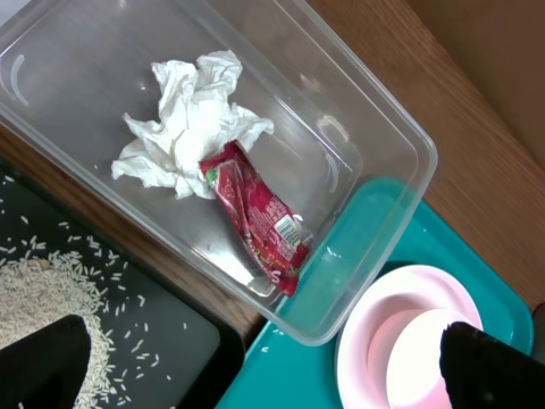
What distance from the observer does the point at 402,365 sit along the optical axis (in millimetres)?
347

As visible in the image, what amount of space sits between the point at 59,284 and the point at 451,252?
396mm

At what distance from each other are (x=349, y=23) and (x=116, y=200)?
307 millimetres

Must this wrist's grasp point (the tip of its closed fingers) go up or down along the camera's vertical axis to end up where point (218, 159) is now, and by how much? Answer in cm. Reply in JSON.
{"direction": "up", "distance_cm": 6.7}

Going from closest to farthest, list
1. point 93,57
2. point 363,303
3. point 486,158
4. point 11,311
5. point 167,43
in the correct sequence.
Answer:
1. point 11,311
2. point 93,57
3. point 167,43
4. point 363,303
5. point 486,158

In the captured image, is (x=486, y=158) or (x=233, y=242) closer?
(x=233, y=242)

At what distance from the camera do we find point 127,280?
29.7 cm

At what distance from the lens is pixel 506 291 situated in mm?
441

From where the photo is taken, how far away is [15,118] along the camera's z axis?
0.258 m

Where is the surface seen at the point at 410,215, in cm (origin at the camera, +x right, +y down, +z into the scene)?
(10.3, 0.8, 27.8)

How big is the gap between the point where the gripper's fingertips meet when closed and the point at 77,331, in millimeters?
46

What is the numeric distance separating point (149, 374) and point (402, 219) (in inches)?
9.32

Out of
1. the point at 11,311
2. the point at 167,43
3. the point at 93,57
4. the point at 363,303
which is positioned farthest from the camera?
the point at 363,303

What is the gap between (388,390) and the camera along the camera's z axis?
1.098ft

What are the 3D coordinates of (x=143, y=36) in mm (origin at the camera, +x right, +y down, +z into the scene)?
(-111, -144, 315)

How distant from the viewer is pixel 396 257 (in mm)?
398

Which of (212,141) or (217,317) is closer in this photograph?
(212,141)

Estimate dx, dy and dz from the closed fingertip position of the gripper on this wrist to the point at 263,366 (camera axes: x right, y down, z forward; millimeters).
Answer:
(-6, 113, 240)

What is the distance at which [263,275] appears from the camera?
0.336 m

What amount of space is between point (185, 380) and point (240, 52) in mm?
295

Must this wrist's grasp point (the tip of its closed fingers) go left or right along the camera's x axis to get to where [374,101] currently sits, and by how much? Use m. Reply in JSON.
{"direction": "right", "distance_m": 0.082}

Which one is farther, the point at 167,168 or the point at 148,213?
the point at 148,213

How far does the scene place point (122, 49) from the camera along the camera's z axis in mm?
307

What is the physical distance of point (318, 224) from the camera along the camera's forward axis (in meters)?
0.362

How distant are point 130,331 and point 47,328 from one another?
0.776 feet

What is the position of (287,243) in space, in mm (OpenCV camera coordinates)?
(14, 36, 335)

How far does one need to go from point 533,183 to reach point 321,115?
33.2 centimetres
